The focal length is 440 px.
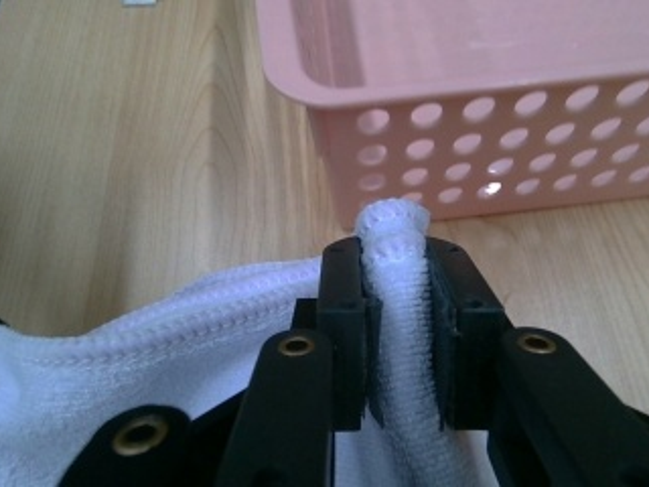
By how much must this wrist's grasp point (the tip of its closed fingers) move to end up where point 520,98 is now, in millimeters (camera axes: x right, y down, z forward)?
(37, -46, 5)

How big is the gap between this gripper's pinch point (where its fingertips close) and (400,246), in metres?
0.018

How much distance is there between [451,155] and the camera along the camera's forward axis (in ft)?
0.460

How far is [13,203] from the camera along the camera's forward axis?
0.683ft

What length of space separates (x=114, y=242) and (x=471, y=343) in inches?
6.60

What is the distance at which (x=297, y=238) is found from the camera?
18.8 cm

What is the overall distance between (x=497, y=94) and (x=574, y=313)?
96mm

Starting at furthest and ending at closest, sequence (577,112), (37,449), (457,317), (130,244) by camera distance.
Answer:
(130,244) → (577,112) → (37,449) → (457,317)

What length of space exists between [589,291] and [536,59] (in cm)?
12.9

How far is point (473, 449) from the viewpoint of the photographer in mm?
81

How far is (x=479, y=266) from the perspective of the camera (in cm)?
17.4

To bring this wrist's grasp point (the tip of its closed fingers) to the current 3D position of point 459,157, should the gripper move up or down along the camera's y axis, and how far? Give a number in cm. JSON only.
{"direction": "up", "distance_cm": 3.5}

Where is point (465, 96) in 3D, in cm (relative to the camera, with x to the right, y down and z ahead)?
(3.7, -3.8, 11.2)

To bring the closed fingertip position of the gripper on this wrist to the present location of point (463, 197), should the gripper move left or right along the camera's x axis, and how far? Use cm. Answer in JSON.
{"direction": "right", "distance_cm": 3.7}

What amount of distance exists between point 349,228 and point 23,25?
235 millimetres

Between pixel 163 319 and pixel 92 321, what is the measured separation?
98mm

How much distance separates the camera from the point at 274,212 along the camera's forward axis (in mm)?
194

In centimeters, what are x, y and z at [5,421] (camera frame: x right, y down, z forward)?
(-6.7, 3.7, 9.7)

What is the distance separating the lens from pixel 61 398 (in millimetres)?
95

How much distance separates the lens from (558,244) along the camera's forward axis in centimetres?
17.5

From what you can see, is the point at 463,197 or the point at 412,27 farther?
the point at 412,27

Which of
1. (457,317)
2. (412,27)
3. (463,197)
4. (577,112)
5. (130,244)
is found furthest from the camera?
(412,27)

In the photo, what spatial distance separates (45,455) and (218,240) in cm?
10.8

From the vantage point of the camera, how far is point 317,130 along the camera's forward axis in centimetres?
12.5

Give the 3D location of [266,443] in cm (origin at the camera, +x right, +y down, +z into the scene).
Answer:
(-0.6, 2.3, 5.1)

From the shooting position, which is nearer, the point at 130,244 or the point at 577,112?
the point at 577,112
